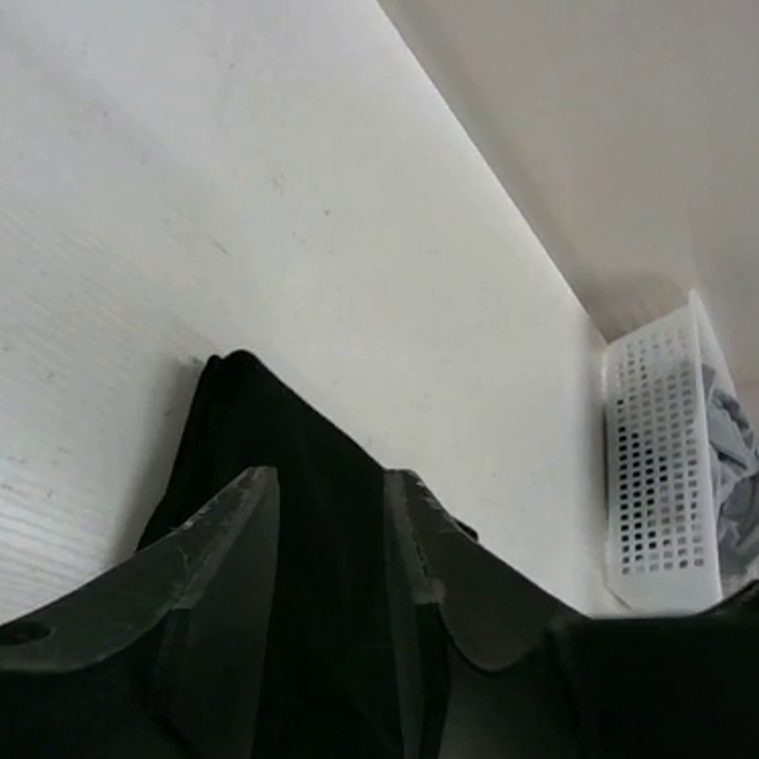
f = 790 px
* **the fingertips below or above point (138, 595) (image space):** above
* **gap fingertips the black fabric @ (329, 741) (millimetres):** 236
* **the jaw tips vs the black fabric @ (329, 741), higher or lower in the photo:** higher
